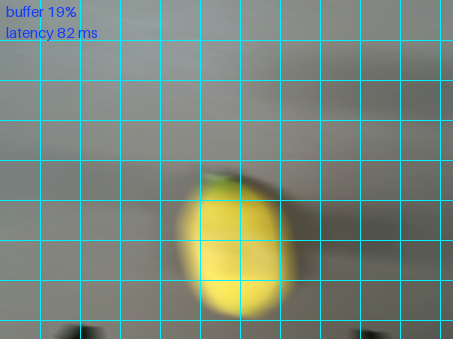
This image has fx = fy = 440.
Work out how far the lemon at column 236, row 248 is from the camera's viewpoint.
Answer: Approximately 25.7 centimetres.
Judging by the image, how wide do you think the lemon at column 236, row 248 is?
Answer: Approximately 6.1 centimetres.
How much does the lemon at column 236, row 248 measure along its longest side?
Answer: Approximately 9.4 centimetres.
